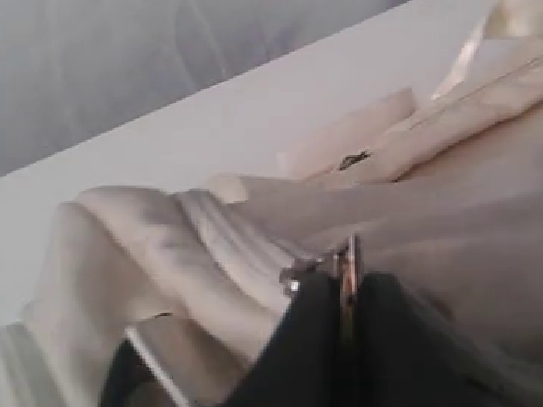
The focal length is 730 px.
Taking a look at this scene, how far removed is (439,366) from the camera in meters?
0.088

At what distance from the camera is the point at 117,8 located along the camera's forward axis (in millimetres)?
670

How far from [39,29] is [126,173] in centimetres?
16.0

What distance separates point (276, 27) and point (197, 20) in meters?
0.081

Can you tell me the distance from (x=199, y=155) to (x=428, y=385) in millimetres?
537

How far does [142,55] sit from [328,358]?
0.650m

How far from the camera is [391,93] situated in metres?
0.586

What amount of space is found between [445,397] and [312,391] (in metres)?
0.015

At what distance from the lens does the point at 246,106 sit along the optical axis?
64.6 centimetres

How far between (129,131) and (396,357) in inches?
23.90

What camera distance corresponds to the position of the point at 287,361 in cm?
9.0

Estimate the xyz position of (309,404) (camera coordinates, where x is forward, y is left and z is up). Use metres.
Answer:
(0.082, -0.004, -0.021)

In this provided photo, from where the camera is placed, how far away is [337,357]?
0.321 ft

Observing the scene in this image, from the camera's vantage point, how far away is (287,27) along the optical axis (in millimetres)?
732

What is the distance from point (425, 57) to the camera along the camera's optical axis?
0.617 metres

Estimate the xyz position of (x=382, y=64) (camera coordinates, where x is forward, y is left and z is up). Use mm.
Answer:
(629, -97, 121)

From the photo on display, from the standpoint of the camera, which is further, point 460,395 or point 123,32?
point 123,32

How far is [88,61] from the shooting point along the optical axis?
0.698 metres

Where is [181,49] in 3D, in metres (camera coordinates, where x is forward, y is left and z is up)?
(0.717, 0.088, 0.150)

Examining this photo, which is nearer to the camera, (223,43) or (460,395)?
(460,395)
